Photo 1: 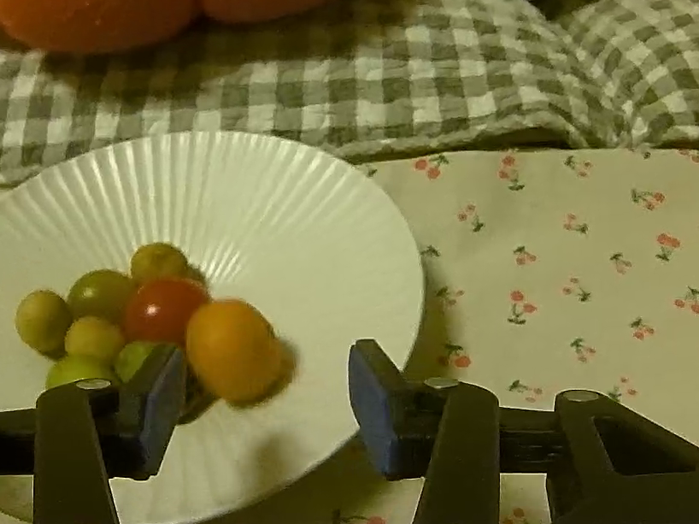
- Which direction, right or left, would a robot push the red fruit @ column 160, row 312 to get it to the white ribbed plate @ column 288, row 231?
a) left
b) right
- b) right
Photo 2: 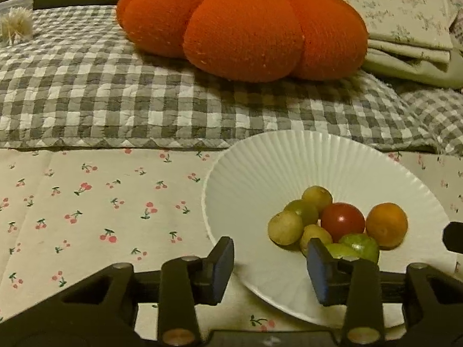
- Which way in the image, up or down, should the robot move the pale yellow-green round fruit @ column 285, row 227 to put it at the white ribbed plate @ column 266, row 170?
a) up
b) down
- a) up
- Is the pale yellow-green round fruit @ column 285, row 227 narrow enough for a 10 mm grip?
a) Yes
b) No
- b) No
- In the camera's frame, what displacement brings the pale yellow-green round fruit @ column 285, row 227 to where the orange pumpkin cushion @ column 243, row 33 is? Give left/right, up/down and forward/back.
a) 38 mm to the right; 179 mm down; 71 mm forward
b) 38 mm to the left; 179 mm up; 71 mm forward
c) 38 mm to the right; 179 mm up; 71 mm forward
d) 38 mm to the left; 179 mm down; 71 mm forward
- b) 38 mm to the left; 179 mm up; 71 mm forward
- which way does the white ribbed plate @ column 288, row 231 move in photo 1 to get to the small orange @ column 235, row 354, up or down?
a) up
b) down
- b) down
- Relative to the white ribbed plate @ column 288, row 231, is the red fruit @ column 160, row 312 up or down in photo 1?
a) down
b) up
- a) down
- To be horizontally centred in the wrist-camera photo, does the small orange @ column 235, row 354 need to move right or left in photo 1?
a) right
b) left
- a) right
